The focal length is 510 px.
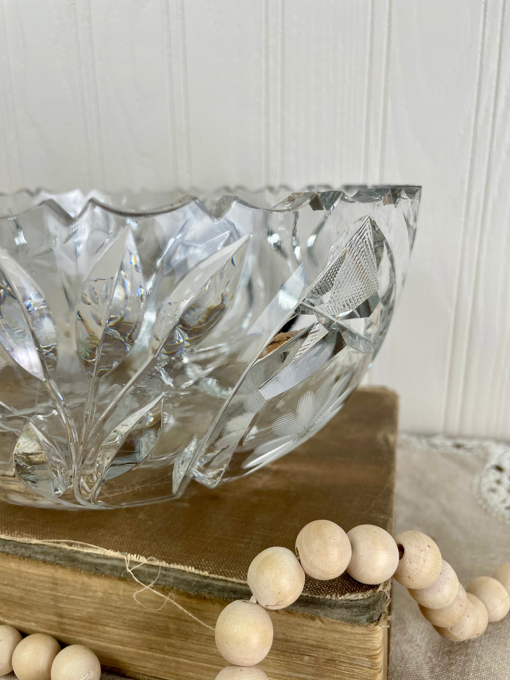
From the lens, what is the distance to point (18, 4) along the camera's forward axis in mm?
604

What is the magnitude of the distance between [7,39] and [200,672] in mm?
695

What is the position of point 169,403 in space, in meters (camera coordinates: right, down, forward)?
(-0.05, 0.04, 0.29)

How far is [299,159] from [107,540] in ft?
1.47

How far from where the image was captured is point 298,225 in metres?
0.27

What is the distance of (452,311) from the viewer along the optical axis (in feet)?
1.90

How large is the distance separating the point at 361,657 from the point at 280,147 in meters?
0.50

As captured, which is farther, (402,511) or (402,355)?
(402,355)

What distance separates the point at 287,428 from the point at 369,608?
0.32 feet

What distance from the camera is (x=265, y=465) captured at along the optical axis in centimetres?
36

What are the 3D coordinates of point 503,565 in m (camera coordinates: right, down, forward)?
(0.17, 0.16, 0.36)

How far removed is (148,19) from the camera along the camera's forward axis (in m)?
0.57

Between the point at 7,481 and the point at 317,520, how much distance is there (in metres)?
0.16

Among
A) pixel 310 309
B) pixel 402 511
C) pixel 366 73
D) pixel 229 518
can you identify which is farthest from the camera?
pixel 366 73

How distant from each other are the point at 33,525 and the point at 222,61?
498 mm

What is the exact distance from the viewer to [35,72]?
62 cm

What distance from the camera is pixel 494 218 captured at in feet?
1.79

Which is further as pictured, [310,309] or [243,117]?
[243,117]

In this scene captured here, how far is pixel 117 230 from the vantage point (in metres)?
0.27

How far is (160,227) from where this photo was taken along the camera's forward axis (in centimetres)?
34

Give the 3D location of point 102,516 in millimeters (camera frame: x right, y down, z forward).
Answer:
(-91, 105, 305)

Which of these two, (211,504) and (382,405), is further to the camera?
(382,405)

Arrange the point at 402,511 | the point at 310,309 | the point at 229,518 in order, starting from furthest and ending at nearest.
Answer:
the point at 402,511, the point at 229,518, the point at 310,309
